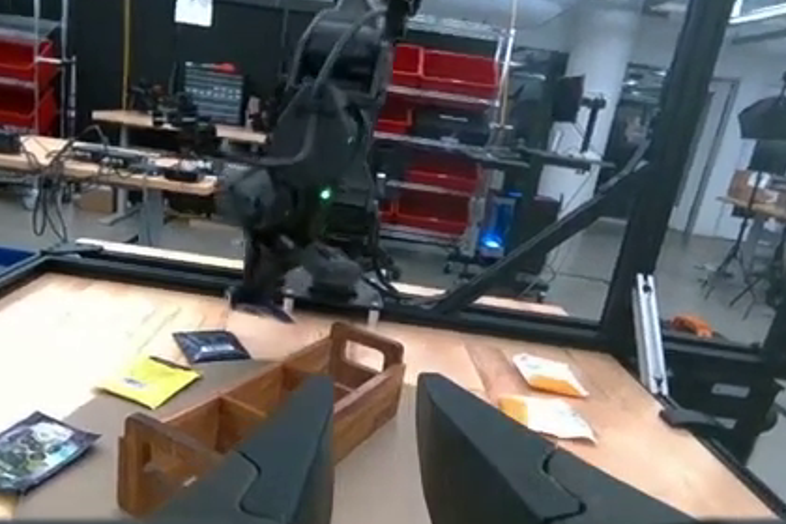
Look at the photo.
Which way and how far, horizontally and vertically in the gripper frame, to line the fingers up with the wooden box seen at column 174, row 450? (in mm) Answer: left: 93 / down: 137
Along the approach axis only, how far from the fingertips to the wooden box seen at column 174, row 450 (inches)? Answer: 7.5
